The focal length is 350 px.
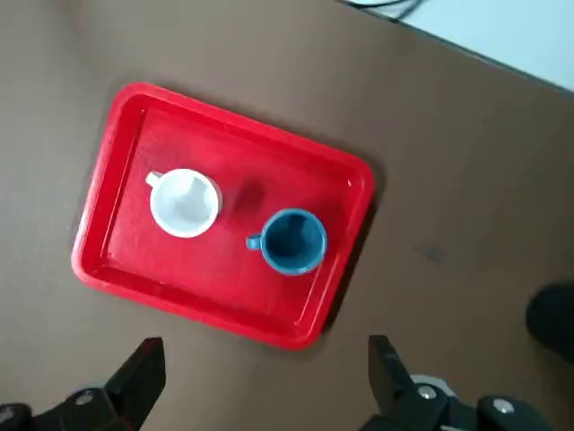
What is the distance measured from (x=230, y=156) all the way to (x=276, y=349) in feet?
0.898

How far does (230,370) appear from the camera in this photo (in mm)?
490

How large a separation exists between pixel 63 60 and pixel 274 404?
1.766 feet

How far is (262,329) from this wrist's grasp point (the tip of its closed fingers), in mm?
316

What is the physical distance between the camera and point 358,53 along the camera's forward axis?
438mm

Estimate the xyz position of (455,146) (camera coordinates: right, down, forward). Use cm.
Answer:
(22.1, -9.3, 45.7)

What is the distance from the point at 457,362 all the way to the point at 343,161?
1.109 feet

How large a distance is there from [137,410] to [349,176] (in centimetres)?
37.7

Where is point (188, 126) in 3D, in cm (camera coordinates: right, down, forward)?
(-12.7, -11.6, 44.4)

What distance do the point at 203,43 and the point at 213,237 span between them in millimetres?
246

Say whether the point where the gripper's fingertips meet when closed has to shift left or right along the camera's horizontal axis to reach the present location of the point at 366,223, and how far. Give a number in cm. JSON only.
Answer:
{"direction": "right", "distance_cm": 11.4}

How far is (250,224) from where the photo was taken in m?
0.463

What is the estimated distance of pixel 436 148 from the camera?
0.457m

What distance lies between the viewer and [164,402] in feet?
1.619

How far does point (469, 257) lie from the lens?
0.478 metres

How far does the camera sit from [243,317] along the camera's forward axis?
46.7cm

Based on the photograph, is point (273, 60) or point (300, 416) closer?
point (273, 60)

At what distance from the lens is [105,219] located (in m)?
0.448

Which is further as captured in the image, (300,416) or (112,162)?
(300,416)

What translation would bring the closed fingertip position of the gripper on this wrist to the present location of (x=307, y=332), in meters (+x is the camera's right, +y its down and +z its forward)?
(0.033, 0.097, 0.300)

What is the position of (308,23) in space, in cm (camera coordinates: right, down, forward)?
(2.6, -24.2, 43.2)

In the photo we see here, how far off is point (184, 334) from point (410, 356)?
32.2 centimetres

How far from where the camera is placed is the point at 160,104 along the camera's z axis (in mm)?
421

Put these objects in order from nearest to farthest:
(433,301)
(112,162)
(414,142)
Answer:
(112,162) < (414,142) < (433,301)

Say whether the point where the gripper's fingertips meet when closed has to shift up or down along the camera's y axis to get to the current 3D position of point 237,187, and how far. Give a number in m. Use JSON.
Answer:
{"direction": "up", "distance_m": 0.094}

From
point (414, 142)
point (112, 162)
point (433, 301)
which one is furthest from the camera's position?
point (433, 301)
